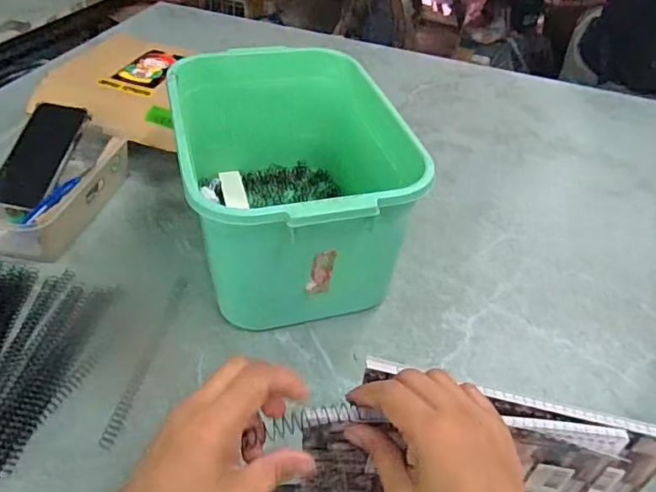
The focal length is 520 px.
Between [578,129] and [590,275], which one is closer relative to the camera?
[590,275]

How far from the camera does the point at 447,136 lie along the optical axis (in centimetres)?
93.6

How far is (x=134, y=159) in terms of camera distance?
782 mm

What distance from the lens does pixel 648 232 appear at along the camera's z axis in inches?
30.51

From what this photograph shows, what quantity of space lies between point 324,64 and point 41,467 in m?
0.57

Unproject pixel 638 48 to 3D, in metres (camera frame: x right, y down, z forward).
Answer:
(0.961, -0.611, 1.618)

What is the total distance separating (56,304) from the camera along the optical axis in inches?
23.17

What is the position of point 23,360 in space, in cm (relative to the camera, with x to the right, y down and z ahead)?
(-31.0, 11.7, 53.2)

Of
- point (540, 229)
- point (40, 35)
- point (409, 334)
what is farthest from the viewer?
point (40, 35)

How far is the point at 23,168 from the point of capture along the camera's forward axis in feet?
2.35

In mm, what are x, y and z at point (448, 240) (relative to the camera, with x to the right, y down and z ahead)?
(165, -8, 718)

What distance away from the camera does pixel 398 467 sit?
0.968 ft

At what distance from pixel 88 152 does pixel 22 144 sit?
0.291 ft

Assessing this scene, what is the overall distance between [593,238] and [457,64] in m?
0.60

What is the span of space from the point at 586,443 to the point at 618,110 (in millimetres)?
955

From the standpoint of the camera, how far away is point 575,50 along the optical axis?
177.5cm

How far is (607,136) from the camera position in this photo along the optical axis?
987 mm

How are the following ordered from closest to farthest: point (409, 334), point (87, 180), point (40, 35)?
point (409, 334), point (87, 180), point (40, 35)

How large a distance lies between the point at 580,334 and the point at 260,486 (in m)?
0.47

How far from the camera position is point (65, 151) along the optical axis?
725 millimetres

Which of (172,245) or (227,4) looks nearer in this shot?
(172,245)

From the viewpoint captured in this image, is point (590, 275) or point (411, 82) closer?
point (590, 275)

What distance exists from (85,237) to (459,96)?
0.74 meters
